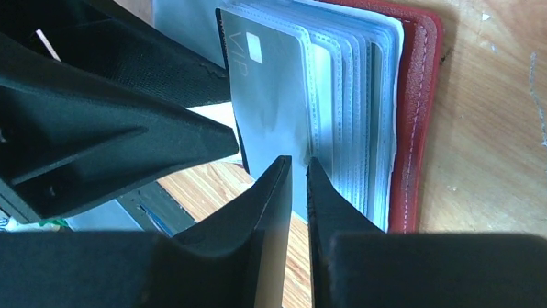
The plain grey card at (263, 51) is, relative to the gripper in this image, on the left.
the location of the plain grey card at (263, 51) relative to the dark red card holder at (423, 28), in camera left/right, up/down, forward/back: 51 millimetres to the left, 2 millimetres down and 27 millimetres forward
